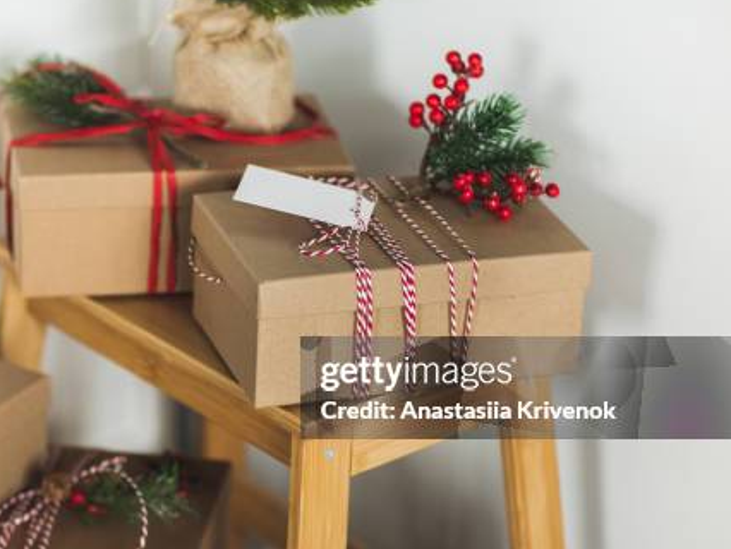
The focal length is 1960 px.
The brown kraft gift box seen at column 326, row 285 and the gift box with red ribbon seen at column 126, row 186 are 0.6 feet apart.
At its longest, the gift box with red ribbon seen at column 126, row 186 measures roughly 0.8 feet.
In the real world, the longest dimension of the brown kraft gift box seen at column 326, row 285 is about 0.8 feet.
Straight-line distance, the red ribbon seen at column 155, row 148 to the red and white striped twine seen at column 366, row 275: 0.7 feet.
